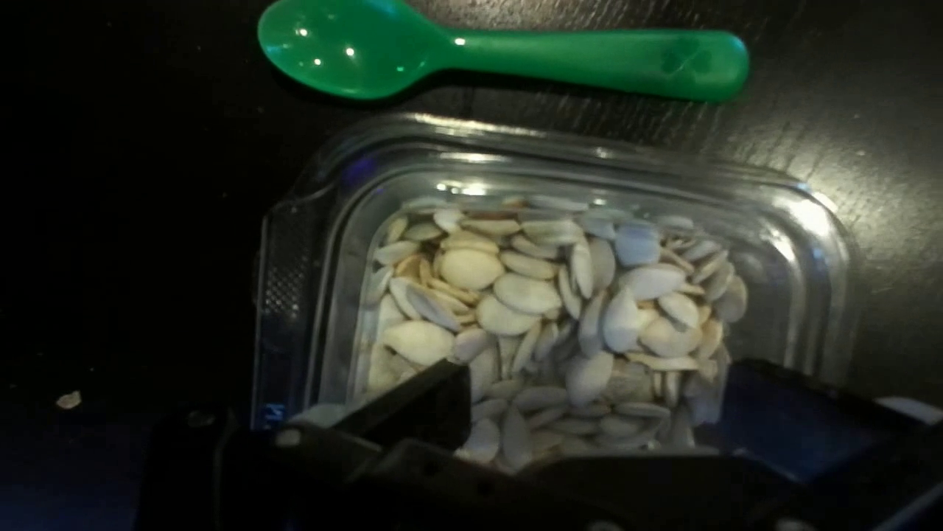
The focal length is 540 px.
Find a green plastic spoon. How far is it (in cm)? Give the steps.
Pixel: (508, 52)
Opposite edges: (261, 49), (748, 51)
Size in pixels = √((748 − 261)² + (51 − 49)²) = 487 px
Real size ≈ 16.1 cm
Distance from the camera = focal length × real size ÷ size in pixels = 540 × 16.1 ÷ 487 = 17.9 cm
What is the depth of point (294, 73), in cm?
17.4
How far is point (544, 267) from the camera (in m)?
0.167
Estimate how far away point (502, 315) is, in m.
0.166
